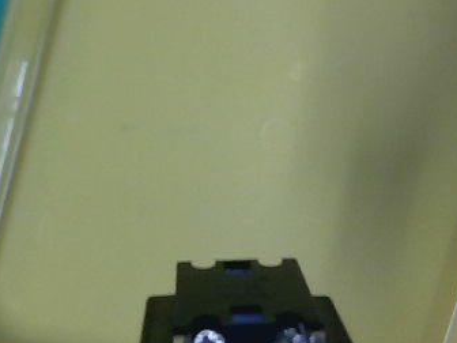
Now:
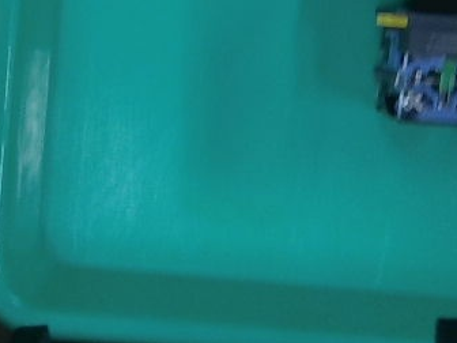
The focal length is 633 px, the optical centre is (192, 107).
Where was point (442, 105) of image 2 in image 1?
out of view
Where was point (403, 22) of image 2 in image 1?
out of view
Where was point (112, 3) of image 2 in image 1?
out of view
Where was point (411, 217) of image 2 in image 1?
out of view
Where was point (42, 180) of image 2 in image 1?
out of view
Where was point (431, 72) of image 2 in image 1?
out of view
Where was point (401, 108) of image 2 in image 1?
out of view
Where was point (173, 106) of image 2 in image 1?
out of view
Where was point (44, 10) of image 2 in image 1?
out of view
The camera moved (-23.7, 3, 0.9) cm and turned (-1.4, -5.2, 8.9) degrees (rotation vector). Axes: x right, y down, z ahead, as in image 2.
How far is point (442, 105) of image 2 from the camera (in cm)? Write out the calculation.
Match in image 1: out of view, so can't triangulate
Estimated depth ≈ 22.7 cm
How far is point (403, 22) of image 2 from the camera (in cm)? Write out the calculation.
Match in image 1: out of view, so can't triangulate
Estimated depth ≈ 22.6 cm
